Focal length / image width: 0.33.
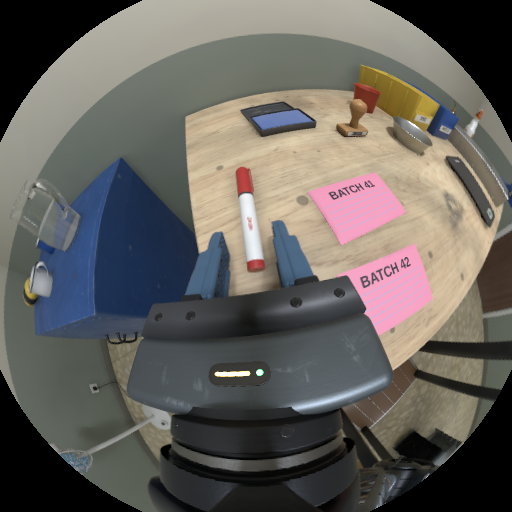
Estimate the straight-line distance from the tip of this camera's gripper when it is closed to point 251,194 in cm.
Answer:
6.2

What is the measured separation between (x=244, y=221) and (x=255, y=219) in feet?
0.04

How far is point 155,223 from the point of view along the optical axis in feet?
1.60

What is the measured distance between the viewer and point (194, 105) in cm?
31.5

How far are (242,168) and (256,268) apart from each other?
129mm

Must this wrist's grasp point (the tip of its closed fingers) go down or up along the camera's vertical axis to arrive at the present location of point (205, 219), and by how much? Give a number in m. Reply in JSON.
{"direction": "up", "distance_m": 0.029}

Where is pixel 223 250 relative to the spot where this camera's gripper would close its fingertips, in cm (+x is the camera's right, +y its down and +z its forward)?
(-2.1, 1.1, -1.6)

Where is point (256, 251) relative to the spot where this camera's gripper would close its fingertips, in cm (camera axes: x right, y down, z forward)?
(0.6, 1.1, 0.4)

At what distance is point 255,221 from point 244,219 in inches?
0.45

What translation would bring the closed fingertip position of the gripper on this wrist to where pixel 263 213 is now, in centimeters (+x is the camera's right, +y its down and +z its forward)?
(1.4, -3.3, 3.5)

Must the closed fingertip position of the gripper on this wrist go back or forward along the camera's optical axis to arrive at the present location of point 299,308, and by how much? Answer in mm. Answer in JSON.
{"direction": "back", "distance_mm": 95}

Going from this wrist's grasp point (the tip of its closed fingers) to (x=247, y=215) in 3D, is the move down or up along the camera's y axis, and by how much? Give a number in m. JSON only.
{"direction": "up", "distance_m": 0.026}

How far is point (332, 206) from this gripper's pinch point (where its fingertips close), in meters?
0.11

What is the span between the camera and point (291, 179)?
19.9cm

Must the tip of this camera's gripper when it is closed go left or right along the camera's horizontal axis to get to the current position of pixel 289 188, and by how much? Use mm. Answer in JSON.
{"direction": "right", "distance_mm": 47}

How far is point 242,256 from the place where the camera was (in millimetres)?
174

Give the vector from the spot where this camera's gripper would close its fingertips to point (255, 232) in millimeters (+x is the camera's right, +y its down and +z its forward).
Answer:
(5, -8, 11)

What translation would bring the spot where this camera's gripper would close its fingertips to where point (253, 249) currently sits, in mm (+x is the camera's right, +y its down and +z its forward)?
(3, 9, 4)

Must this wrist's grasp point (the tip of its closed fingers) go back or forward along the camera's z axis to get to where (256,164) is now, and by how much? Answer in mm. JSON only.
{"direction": "forward", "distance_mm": 63}

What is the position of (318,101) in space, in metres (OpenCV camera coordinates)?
(0.162, -0.399, 0.284)
